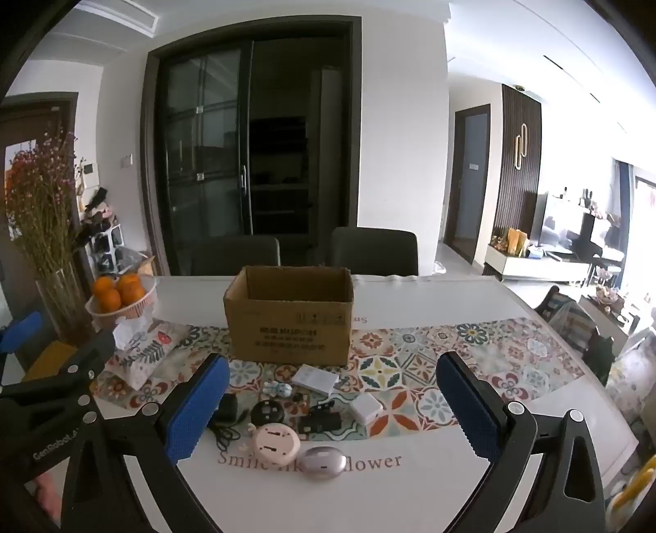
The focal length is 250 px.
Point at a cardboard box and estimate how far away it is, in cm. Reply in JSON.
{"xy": [285, 313], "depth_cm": 42.6}
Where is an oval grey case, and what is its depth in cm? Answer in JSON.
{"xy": [322, 461], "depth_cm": 27.9}
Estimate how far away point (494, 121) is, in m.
2.026
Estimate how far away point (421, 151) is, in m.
1.416
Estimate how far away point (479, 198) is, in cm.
282.8
